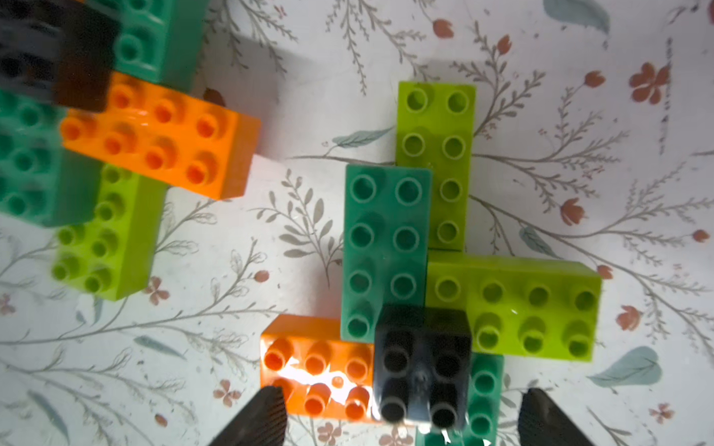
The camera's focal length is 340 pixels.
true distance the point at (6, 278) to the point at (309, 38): 20.3 centimeters.
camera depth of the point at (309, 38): 15.9 centimeters.
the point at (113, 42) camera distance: 13.4 centimeters.
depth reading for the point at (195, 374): 19.7 centimeters.
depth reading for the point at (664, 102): 13.2 centimeters.
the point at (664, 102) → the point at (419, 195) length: 12.3 centimeters.
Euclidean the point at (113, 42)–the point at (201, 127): 4.1 centimeters.
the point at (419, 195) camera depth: 11.6 centimeters.
